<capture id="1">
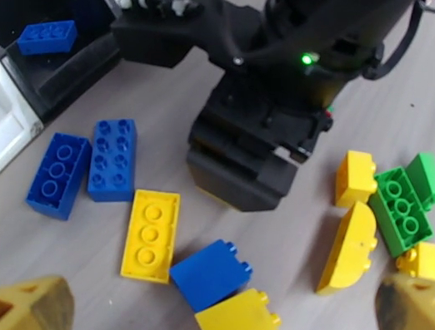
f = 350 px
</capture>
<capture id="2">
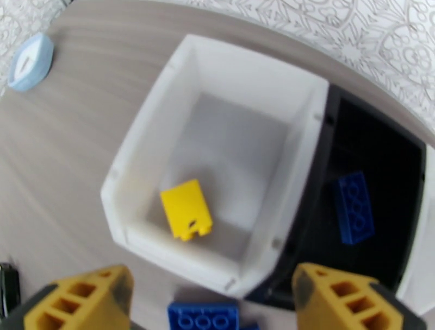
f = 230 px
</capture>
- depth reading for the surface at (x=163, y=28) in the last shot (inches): 10
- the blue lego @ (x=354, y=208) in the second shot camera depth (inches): 7
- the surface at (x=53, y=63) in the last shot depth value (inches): 10
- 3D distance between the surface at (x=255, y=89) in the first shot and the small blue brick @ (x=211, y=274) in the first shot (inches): 4
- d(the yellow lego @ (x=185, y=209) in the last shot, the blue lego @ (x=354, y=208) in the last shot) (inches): 6
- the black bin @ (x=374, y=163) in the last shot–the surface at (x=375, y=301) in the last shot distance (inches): 8
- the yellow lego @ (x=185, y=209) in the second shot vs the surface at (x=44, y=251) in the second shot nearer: yellow lego @ (x=185, y=209) in the second shot
